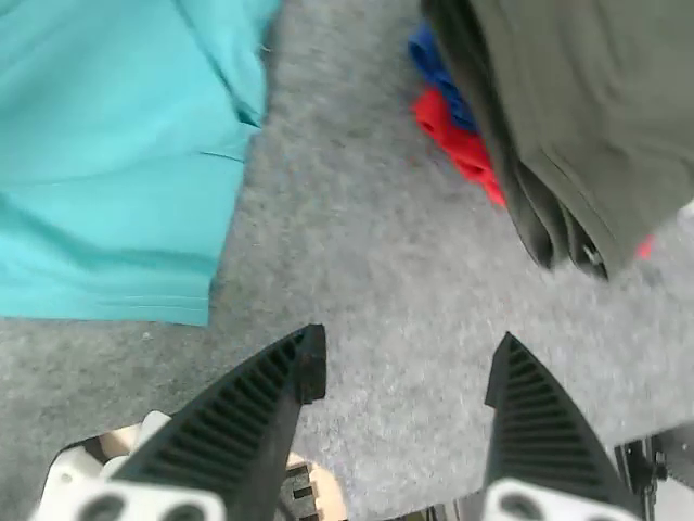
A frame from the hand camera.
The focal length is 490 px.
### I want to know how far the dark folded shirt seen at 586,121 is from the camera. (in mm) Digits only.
215

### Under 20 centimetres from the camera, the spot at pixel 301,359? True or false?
true

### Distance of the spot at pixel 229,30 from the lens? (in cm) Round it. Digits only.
22

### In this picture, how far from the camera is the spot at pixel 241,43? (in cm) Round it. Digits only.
23

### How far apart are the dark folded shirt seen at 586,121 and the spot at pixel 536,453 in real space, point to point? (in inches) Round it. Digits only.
7

